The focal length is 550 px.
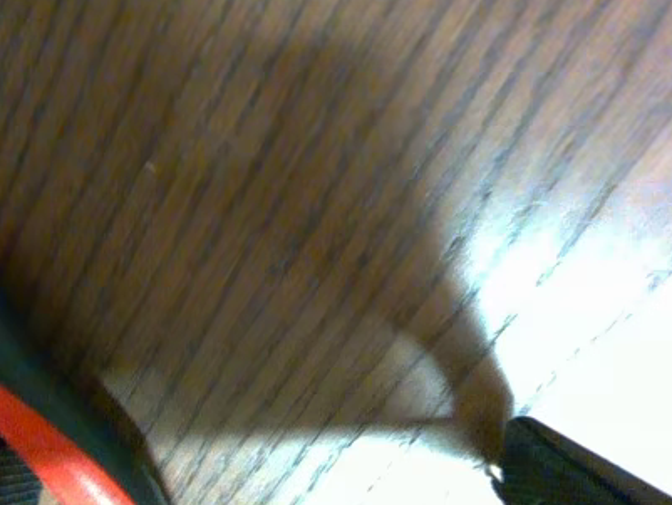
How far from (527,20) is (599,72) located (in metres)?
0.013

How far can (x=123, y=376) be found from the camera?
0.088 m

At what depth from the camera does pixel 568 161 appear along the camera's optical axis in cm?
8.7

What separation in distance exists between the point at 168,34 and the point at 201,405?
60 mm

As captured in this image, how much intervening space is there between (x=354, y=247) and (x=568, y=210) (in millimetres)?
33

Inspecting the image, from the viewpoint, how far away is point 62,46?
2.82 inches

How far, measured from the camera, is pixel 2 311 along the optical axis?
7.6cm

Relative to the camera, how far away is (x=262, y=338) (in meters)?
0.089

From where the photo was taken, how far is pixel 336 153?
82 mm

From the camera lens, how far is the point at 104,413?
0.293 feet

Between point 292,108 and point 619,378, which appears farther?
point 619,378

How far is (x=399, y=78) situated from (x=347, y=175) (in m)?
0.015

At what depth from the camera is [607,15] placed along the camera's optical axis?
8.1 cm

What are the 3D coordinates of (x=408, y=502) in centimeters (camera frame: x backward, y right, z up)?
(-10.3, 1.3, -4.7)

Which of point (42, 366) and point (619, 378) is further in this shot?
point (619, 378)

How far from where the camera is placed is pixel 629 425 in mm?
104

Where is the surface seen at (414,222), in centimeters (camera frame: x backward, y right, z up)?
(-8.6, 1.2, 0.5)

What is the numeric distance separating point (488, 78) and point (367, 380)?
51 millimetres

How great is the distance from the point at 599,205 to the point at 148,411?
0.080m

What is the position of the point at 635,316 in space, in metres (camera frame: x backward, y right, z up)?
(-0.097, 0.049, -0.011)

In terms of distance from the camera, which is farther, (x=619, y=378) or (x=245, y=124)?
(x=619, y=378)
